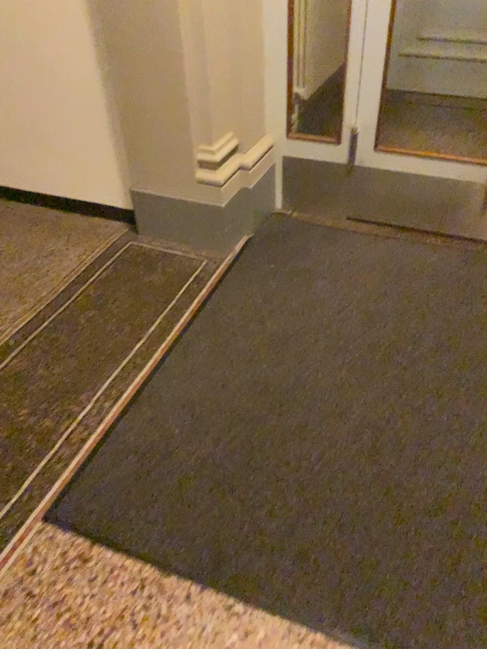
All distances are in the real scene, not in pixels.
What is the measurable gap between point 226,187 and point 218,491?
4.89ft

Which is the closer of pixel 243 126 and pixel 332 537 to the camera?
pixel 332 537

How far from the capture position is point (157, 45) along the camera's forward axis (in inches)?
89.1

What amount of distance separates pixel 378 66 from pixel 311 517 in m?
1.99

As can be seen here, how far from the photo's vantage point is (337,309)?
239 cm

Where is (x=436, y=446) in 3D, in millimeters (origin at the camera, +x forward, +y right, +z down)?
(1818, 653, 434)

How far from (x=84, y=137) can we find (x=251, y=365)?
60.3 inches

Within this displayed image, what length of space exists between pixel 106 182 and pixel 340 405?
5.76 feet

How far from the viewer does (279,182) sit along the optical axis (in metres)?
3.01

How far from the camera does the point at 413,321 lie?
2311mm

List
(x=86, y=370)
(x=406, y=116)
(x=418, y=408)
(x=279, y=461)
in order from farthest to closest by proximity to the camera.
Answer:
(x=406, y=116) → (x=86, y=370) → (x=418, y=408) → (x=279, y=461)

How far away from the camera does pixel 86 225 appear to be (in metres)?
3.04

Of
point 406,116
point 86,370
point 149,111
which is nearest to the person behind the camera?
point 86,370

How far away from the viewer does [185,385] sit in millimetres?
2068

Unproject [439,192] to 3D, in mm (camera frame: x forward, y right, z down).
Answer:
(2727, 993, -632)

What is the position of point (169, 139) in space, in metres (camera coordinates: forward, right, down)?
(2.46, -0.33, -0.81)

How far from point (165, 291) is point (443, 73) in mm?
3339

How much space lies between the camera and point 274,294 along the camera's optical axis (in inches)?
98.1

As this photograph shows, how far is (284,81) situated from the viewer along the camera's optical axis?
8.85ft

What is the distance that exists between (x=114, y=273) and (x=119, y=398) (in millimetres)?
840

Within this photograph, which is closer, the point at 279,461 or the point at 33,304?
the point at 279,461

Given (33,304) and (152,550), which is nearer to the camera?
(152,550)

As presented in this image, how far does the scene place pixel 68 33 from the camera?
2.49 metres
